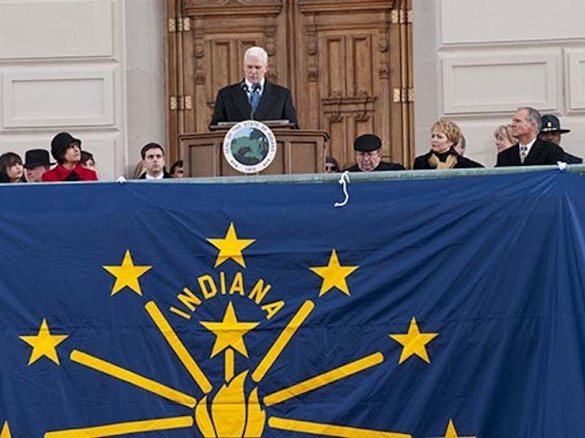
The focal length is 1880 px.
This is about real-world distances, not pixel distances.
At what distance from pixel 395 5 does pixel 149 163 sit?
147 inches

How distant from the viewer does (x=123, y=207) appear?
12010 mm

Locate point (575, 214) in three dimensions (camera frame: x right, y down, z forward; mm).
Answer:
(1764, -30, 11753)

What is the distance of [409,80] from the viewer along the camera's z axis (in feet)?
62.3

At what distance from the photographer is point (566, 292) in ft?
38.1

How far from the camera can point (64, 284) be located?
1191 centimetres

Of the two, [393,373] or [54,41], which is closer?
[393,373]

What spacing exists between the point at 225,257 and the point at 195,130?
7.37 meters

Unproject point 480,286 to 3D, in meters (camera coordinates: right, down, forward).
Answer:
(1.17, 0.42, 11.74)

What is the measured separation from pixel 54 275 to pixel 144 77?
23.8ft

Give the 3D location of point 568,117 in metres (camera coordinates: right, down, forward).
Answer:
(2.67, -0.98, 18.25)

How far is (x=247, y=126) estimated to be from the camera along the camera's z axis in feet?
44.8

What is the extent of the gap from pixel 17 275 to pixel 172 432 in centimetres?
143

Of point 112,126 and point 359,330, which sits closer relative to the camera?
point 359,330

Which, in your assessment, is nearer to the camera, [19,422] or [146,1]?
[19,422]

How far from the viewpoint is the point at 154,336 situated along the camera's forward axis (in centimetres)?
1178

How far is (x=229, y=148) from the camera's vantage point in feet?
44.7

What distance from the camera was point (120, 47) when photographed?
61.6 ft

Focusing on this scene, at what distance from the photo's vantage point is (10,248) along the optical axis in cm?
1199

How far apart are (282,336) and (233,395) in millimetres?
476

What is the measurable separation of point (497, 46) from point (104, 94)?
12.8ft
